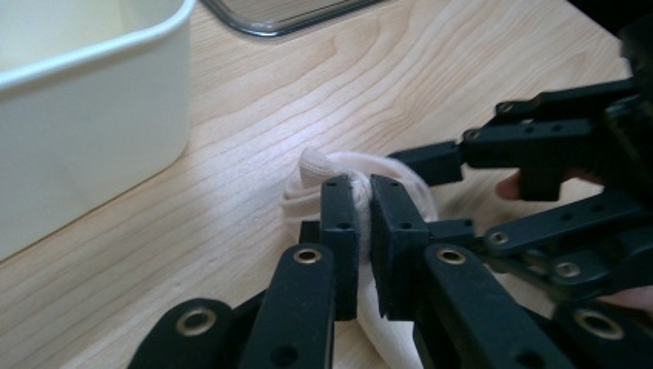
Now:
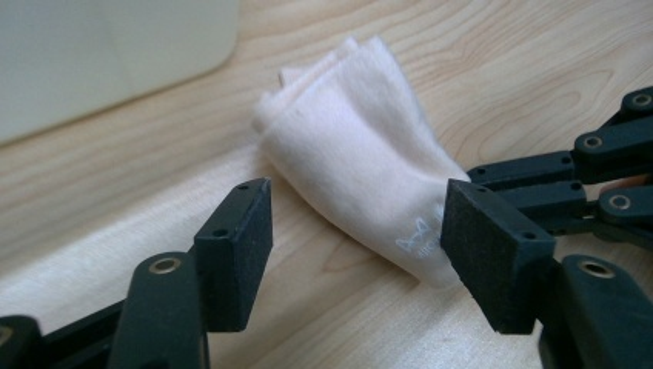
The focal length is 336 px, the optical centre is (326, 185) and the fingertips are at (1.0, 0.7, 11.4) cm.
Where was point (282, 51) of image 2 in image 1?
[235, 131]
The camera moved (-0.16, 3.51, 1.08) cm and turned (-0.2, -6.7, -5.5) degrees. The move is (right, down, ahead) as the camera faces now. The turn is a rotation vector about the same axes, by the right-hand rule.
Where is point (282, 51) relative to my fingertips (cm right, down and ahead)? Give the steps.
Same point in image 1: (235, 131)
Lens distortion: small
With the camera's turn undone = (235, 131) rotated by (0.2, 6.7, 5.5) degrees = (281, 125)
Parallax in y = 125 - 51 = 74 px
Pixels from centre = 125 - 185 = -60 px
Depth = (focal length · move down - pixels from centre · move ahead) / parallax = (336 · 3.51 - (-60) · 1.08) / 74 = (1179.36 - (-64.8)) / 74 = 1244.16 / 74 = 16.8 cm
Right of the camera = (x - centre x) · depth / focal length = (282 - 326) · 16.8 / 336 = -2.2 cm
Down from the camera = (y - centre y) · depth / focal length = (51 - 185) · 16.8 / 336 = -6.7 cm
Offset = (right, down, depth) - fingertips = (-2.2, -6.7, 16.8) - (1.0, 0.7, 11.4) = (-3.2, -7.4, 5.4) cm
Between the fingers? no
